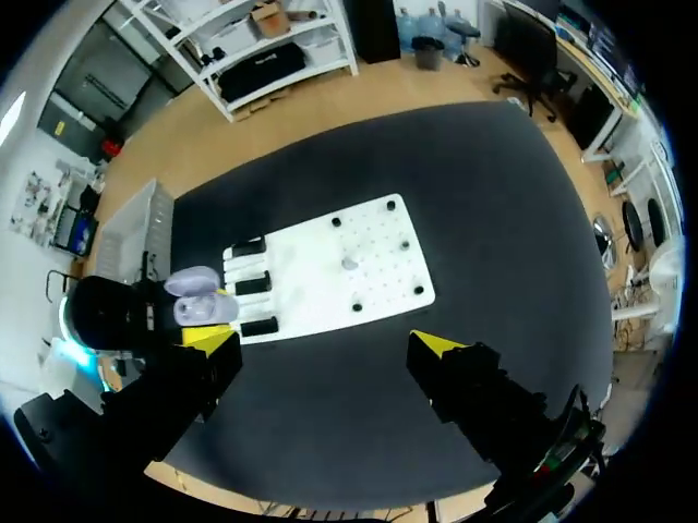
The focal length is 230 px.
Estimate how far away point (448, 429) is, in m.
0.217
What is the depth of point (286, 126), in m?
1.470
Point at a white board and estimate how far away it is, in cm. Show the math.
Location: (313, 296)
Edges: (307, 222), (339, 328)
Size in the image = sqrt((339 - 307)^2 + (328 - 222)^2) = 111 px
Actual size ≈ 15.9 cm
Depth = focal length * actual size / size in the image = 230 * 15.9 / 111 = 32.9 cm
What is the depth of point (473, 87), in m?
1.199
